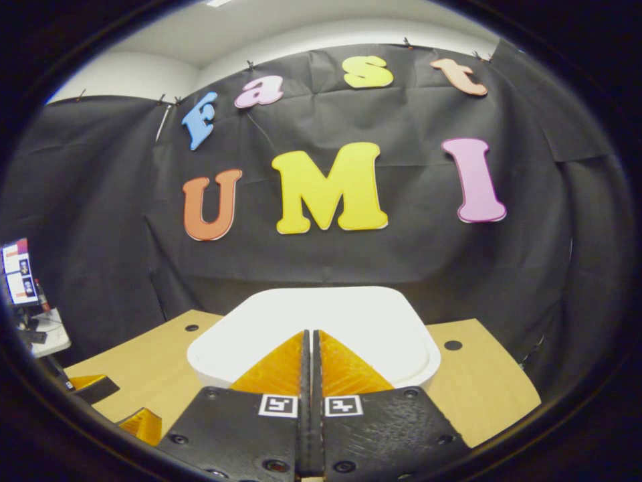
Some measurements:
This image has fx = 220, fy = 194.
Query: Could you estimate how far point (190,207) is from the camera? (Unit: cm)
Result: 78.7 cm
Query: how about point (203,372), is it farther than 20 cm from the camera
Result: Nope
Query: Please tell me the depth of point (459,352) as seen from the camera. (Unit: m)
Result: 0.410 m
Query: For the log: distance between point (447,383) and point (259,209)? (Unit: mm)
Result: 798 mm
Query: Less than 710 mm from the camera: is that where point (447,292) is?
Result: Yep
